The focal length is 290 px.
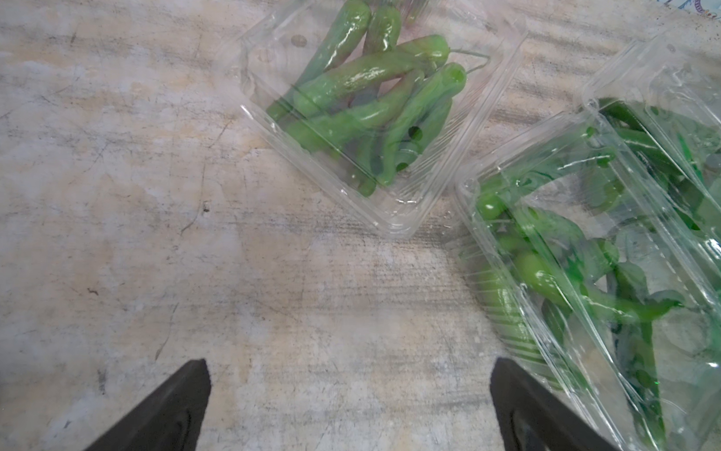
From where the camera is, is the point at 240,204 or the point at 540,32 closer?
the point at 240,204

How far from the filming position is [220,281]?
17.3cm

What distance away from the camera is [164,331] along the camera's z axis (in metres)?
0.16

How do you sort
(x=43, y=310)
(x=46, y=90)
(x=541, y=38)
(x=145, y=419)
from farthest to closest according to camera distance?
(x=541, y=38) → (x=46, y=90) → (x=43, y=310) → (x=145, y=419)

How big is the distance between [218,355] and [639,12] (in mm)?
613

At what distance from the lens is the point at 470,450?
0.19m

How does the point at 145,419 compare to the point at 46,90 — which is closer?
the point at 145,419

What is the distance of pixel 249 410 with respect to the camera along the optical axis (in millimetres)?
162

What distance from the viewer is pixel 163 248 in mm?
169

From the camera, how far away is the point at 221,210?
0.18m

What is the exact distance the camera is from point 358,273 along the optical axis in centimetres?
19.8

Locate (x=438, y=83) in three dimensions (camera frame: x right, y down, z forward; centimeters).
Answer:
(5.2, -9.0, 19.6)

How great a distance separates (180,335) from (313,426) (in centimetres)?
8.7

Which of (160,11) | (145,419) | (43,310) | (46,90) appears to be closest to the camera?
(145,419)

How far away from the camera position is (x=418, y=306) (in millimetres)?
204

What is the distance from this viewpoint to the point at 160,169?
0.588 feet

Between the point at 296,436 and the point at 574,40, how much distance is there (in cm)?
45.3

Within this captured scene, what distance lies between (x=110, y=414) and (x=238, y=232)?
0.10 m

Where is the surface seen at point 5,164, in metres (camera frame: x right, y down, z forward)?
(-0.199, -0.032, 0.157)

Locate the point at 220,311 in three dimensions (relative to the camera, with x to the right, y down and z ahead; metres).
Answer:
(-0.081, 0.046, 0.169)

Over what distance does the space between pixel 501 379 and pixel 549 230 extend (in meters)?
0.14

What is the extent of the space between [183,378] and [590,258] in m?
0.23

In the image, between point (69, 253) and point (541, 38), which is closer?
point (69, 253)
